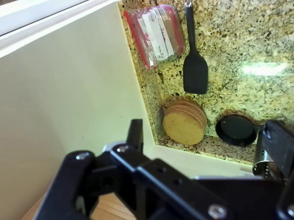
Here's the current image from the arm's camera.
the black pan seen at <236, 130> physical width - 162mm.
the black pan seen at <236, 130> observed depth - 914mm.
